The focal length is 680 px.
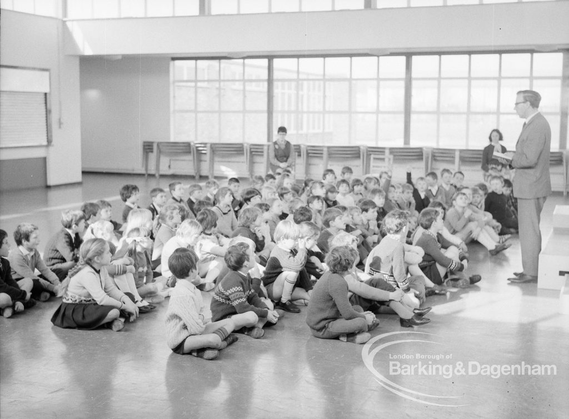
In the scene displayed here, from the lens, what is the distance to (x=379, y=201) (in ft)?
24.0

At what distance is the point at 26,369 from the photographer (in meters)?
3.96

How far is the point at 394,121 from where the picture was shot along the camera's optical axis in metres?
15.5

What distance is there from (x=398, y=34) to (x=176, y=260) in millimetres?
9718

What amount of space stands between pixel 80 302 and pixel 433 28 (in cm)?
967

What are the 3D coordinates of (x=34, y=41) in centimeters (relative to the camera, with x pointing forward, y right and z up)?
(1347, -493, 330)

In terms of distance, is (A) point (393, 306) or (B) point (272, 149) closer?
(A) point (393, 306)

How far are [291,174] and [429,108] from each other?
595 cm

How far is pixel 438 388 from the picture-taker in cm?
370

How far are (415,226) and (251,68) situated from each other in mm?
9656

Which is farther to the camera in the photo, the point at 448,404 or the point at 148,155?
the point at 148,155

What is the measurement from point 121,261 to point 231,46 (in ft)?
31.5

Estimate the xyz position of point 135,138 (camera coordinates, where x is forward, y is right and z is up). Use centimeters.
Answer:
(1694, -369, 175)

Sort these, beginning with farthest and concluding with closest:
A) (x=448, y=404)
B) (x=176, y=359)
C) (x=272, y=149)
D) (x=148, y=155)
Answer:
1. (x=148, y=155)
2. (x=272, y=149)
3. (x=176, y=359)
4. (x=448, y=404)

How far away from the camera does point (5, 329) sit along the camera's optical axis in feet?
15.5

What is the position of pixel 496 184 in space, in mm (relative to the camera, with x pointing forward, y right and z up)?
(8727, 2703, 315)

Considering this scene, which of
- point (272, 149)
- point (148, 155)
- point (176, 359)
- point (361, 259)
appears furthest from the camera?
point (148, 155)

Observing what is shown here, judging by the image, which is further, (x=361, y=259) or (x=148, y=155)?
(x=148, y=155)

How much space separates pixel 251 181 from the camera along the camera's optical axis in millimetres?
9648

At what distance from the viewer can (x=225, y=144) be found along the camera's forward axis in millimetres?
15953

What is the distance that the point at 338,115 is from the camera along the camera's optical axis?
52.2 ft

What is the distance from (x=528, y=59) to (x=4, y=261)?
39.2 ft

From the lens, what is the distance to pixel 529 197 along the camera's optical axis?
20.5 feet
